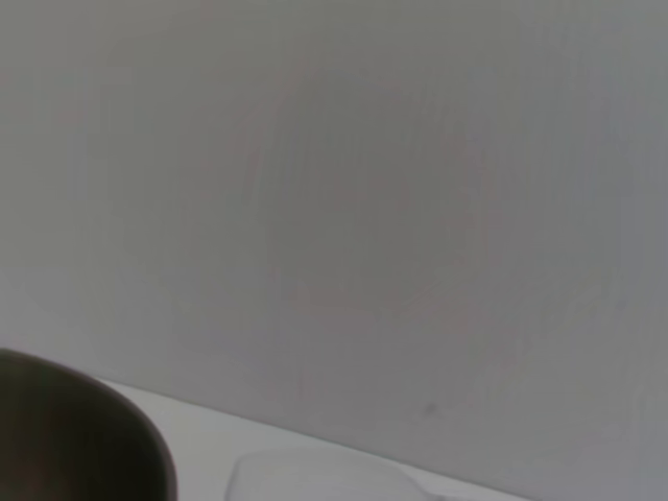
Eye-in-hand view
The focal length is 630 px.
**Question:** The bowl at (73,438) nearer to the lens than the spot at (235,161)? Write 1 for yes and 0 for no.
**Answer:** 1

